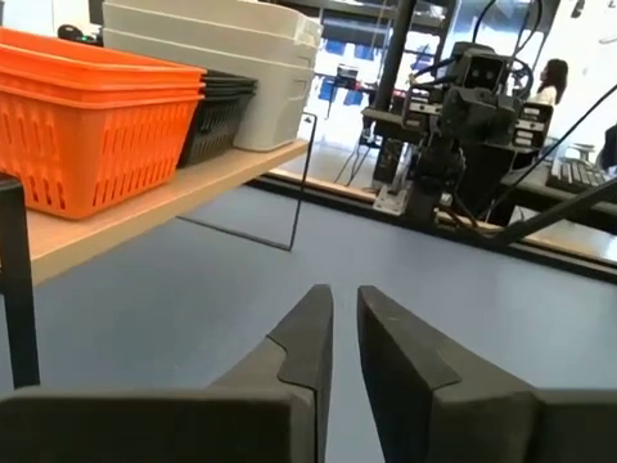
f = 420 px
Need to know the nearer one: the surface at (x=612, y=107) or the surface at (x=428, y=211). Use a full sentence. Depth-wise, of the surface at (x=612, y=107) and the surface at (x=428, y=211), the nearer is the surface at (x=428, y=211).
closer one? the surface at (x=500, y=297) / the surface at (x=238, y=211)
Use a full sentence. Between the surface at (x=500, y=297) and the surface at (x=238, y=211), the one more in the foreground is the surface at (x=500, y=297).
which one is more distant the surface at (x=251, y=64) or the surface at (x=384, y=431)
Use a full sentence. Seen from the camera, of the surface at (x=251, y=64) and the surface at (x=384, y=431) the further one is the surface at (x=251, y=64).
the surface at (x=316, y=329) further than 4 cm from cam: yes
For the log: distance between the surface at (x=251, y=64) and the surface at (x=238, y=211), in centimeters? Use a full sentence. Measured in 3D, the distance from the surface at (x=251, y=64) to the surface at (x=238, y=211) is 32.9 cm.
